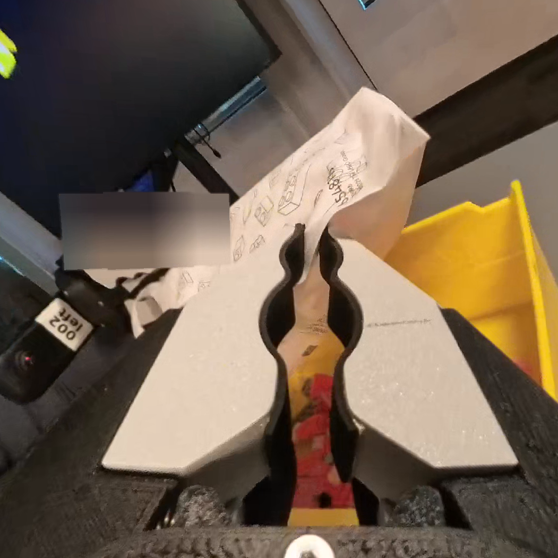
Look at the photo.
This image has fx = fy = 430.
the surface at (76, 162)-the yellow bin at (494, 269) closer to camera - The yellow bin at (494, 269)
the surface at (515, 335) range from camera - 31cm
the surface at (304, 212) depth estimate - 15cm
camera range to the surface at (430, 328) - 9cm
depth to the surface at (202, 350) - 9cm
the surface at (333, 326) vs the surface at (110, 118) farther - The surface at (110, 118)
